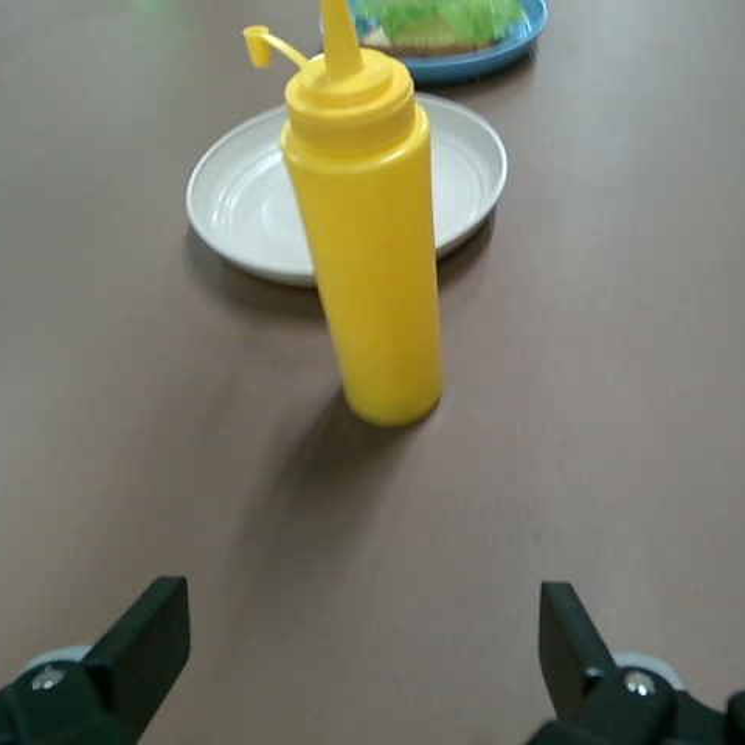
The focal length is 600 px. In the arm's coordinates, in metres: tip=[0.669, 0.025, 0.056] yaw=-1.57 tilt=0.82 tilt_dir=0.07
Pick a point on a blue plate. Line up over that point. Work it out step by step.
Blue plate: pixel (458, 69)
Spot straight below the gripper: (391, 657)
Error right in the image ≈ 0.051 m
Error up in the image ≈ 0.419 m
Image right, in the arm's axes = (cos(yaw), sin(yaw)) = (cos(-1.57), sin(-1.57)) = (0.001, -1.000)
Image up, in the arm's axes = (-sin(yaw), cos(yaw)) = (1.000, 0.001)
Move = error right * image right + error up * image up = 0.051 * (0.001, -1.000) + 0.419 * (1.000, 0.001) = (0.419, -0.051) m
New position = tip + move = (0.669, 0.025) + (0.419, -0.051) = (1.088, -0.026) m
Distance to move = sqrt(0.419^2 + (-0.051)^2) = 0.422 m
Already lined up (within 0.02 m)? 0.422 >= 0.02, so no
